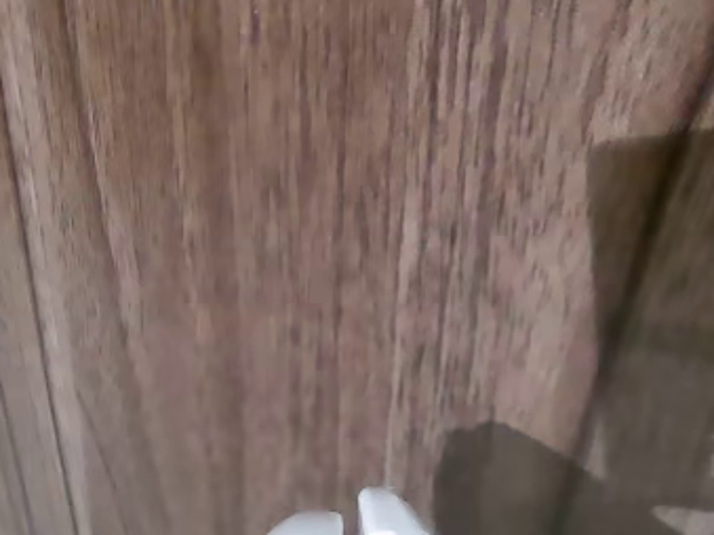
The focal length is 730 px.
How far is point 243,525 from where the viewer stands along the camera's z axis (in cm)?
19.0

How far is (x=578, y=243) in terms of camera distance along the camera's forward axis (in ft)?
0.385

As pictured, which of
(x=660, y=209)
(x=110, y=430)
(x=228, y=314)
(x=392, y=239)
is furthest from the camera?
(x=110, y=430)

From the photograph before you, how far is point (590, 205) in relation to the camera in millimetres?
114

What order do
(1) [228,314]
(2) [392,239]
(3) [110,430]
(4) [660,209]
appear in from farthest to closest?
(3) [110,430], (1) [228,314], (2) [392,239], (4) [660,209]

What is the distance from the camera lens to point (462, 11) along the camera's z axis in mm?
112

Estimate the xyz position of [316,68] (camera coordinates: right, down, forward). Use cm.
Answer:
(-0.7, -3.5, 12.8)

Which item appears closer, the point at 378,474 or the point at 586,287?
the point at 586,287

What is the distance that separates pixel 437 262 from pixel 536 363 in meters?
0.024

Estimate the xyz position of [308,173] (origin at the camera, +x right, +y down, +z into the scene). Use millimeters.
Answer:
(-9, -18, 138)

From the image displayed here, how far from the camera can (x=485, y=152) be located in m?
0.119

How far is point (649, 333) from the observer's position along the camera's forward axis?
117 millimetres

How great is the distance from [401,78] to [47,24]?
3.53 inches

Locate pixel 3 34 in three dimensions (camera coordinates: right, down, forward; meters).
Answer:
(-0.086, -0.056, 0.168)

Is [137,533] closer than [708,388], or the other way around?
[708,388]

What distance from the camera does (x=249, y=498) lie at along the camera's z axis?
0.185m

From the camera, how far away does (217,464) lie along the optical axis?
18.7 centimetres

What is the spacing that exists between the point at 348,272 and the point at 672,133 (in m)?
0.061

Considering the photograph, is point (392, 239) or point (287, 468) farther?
point (287, 468)

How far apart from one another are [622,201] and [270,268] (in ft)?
0.230

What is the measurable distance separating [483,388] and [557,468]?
18mm

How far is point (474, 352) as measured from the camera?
134 mm

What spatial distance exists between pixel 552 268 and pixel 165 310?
0.312 ft
